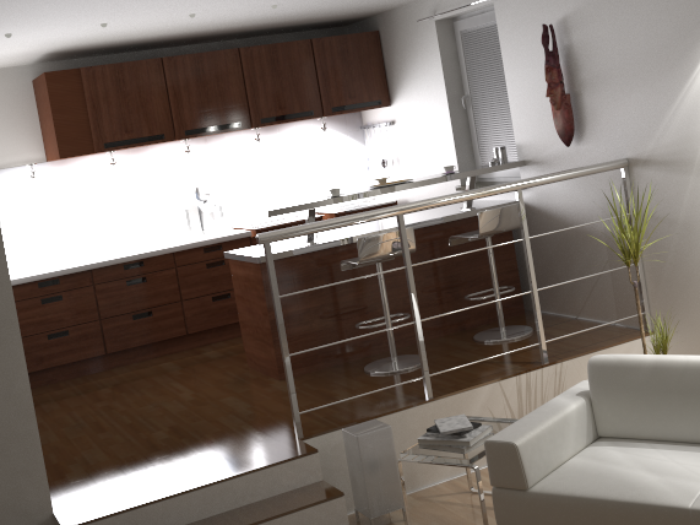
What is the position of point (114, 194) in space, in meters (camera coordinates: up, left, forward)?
(0.55, 1.87, 8.63)

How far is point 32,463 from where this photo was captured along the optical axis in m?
4.97

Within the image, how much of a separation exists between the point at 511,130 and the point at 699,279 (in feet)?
6.88

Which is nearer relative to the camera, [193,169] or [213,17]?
[213,17]

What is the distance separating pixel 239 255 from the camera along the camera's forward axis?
6.99 metres

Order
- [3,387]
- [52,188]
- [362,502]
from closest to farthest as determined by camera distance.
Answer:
1. [3,387]
2. [362,502]
3. [52,188]

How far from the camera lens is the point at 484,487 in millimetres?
5649

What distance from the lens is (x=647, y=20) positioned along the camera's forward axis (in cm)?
582

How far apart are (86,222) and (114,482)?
3.64 metres

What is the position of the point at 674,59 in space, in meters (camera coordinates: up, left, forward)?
(1.10, -1.76, 5.69)

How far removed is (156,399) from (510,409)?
2.28 meters

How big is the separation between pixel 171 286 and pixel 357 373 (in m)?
2.16

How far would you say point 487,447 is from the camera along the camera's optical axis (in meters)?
4.55

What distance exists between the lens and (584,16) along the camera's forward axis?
6319mm

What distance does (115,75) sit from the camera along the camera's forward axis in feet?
26.1

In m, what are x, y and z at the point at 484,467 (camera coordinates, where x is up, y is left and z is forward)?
(-1.11, -0.74, 5.93)

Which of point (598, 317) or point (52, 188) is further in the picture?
point (52, 188)

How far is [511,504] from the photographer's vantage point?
14.9ft

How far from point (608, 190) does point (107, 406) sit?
3.41m

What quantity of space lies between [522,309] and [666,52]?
2.36m

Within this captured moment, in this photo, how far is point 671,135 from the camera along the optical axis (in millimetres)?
5858

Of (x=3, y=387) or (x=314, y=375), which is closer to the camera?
(x=3, y=387)

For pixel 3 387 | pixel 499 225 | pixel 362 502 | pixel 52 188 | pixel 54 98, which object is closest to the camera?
pixel 3 387
